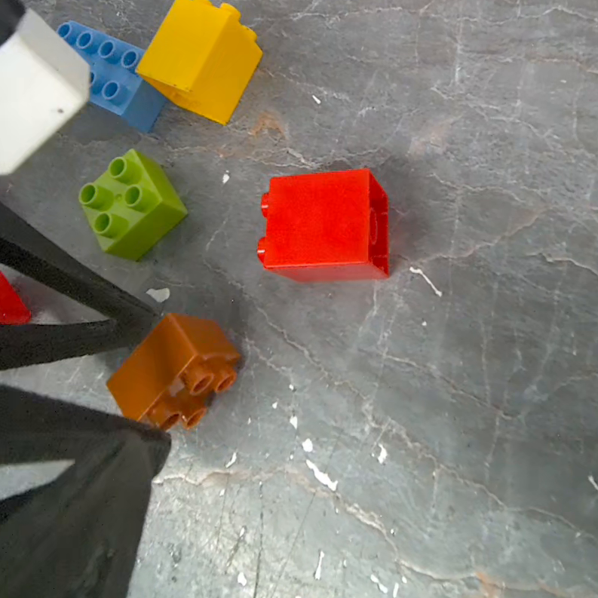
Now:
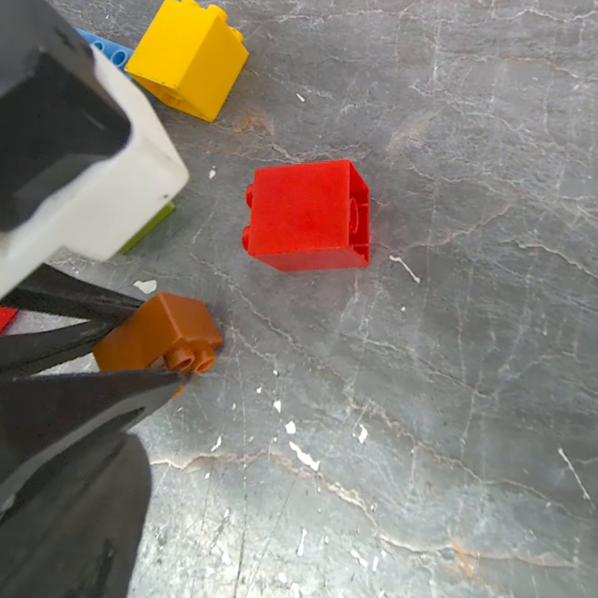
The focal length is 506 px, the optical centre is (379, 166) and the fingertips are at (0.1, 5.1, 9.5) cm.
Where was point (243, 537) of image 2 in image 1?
[260, 557]
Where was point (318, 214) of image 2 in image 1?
[336, 224]
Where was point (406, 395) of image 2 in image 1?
[427, 415]
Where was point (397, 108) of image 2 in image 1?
[417, 111]
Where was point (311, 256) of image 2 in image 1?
[328, 266]
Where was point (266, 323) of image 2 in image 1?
[282, 336]
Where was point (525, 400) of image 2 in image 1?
[553, 423]
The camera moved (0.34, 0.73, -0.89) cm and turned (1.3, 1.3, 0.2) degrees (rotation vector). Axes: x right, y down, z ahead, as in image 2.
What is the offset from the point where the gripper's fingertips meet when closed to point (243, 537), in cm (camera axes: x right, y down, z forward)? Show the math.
Same point in image 1: (260, 557)
Lens distortion: small
Corrected for the turn = (260, 557) rotated by (-1.3, -1.3, -0.2) degrees = (247, 578)
Disparity in y = 578 - 537 = 41 px
Pixels from centre = 578 - 166 = 412 px
Depth = (focal length × move down - pixels from centre × move ahead) / disparity = (506 × 0.73 - 412 × (-0.89)) / 41 = (369.38 - (-366.68)) / 41 = 736.06 / 41 = 18.0 cm
Right of the camera ≈ -4.8 cm
Down from the camera ≈ 12.3 cm
From the fingertips = (right, down, depth) - fingertips = (-4.8, 12.3, 18.0) - (0.1, 5.1, 9.5) = (-4.9, 7.2, 8.5) cm
Between the fingers? no
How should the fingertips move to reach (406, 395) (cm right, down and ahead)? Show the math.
Same point in image 1: (427, 415)
Lens distortion: small
Corrected for the turn = (427, 415) rotated by (-1.3, -1.3, -0.2) degrees = (417, 429)
Disparity in y = 429 - 395 = 34 px
Pixels from centre = 429 - 166 = 263 px
Depth = (focal length × move down - pixels from centre × move ahead) / disparity = (506 × 0.73 - 263 × (-0.89)) / 34 = (369.38 - (-234.07)) / 34 = 603.45 / 34 = 17.7 cm
Right of the camera ≈ 0.9 cm
Down from the camera ≈ 7.5 cm
From the fingertips = (right, down, depth) - fingertips = (0.9, 7.5, 17.7) - (0.1, 5.1, 9.5) = (0.8, 2.4, 8.2) cm
Between the fingers? no
